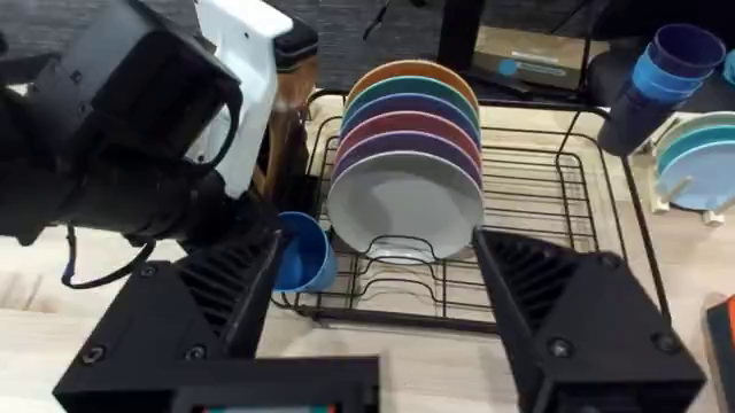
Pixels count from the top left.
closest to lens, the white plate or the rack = the white plate
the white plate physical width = 0.17m
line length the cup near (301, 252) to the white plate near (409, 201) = 0.13m
